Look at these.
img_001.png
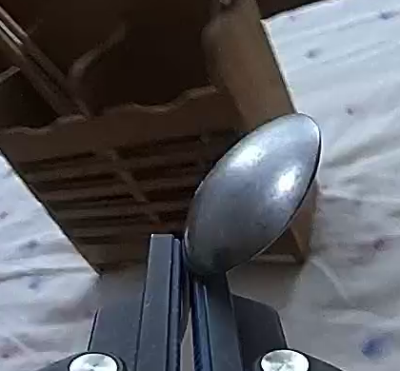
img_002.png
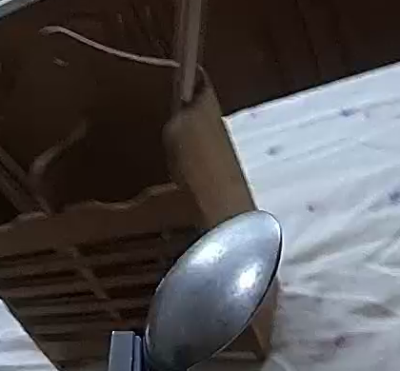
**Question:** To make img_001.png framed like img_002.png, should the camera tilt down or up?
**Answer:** up

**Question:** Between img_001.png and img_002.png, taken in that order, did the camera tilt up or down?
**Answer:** up

